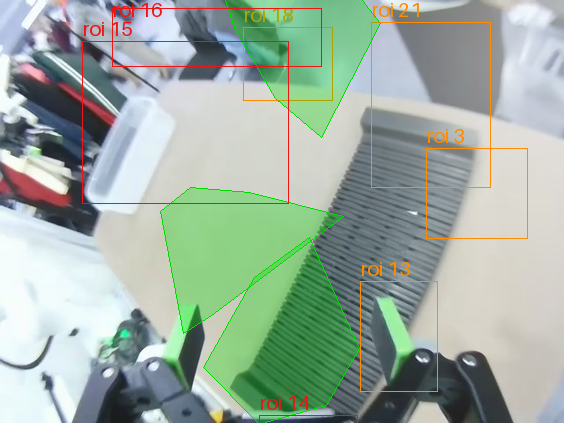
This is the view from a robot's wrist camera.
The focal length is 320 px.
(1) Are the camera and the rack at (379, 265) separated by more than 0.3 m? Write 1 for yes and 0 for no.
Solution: 1
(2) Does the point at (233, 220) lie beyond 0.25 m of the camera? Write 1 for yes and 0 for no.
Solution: 1
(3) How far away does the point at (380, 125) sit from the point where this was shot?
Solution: 0.441 m
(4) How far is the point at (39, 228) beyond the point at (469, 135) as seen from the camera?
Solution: 1.389 m
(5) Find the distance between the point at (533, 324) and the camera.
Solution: 0.281 m
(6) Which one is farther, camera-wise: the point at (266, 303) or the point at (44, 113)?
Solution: The point at (44, 113)
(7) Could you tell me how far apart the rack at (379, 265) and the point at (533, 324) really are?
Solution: 0.223 m
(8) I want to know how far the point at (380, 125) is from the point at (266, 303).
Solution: 0.330 m
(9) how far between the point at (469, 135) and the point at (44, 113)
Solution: 1.922 m
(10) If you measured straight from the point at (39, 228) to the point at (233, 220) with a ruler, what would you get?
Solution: 1.956 m
